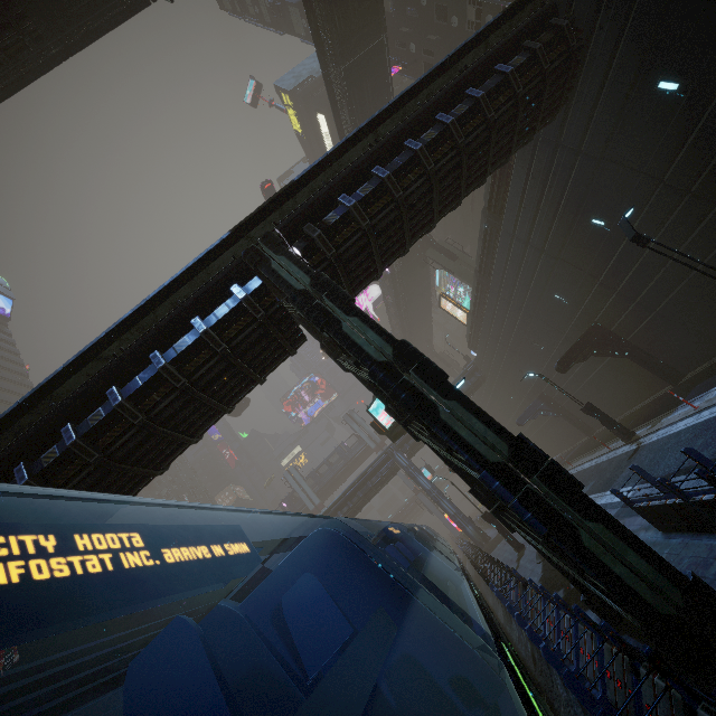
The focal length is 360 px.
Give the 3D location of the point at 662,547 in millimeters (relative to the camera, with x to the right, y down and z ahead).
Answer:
(6892, 4287, 8094)

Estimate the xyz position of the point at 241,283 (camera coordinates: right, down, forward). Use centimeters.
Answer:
(-322, -205, 986)

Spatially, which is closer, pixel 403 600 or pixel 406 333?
pixel 403 600

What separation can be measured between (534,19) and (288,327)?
1272 centimetres

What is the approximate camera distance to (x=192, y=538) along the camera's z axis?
5.48 ft

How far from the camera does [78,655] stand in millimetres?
37000

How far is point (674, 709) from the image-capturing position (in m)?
4.00

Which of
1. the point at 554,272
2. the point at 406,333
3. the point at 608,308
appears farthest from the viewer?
the point at 406,333

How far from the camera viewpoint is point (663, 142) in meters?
12.4

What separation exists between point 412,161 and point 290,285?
17.6 feet

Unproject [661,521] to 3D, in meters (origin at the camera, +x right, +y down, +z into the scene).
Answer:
(7.09, 3.82, 8.35)

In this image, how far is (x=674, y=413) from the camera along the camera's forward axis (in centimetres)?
1520

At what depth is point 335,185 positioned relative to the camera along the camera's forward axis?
10.2m

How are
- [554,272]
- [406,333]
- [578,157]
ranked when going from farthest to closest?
[406,333]
[554,272]
[578,157]

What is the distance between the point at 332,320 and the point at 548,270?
56.0ft

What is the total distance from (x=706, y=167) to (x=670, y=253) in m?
3.61

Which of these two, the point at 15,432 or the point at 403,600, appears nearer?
the point at 403,600

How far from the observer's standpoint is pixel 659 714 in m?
4.24

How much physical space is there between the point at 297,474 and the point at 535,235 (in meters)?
53.4

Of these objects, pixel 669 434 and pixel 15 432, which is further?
pixel 669 434

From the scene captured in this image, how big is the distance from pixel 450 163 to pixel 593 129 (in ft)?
23.4

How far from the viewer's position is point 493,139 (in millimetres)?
11531

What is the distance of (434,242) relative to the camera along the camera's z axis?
34781mm
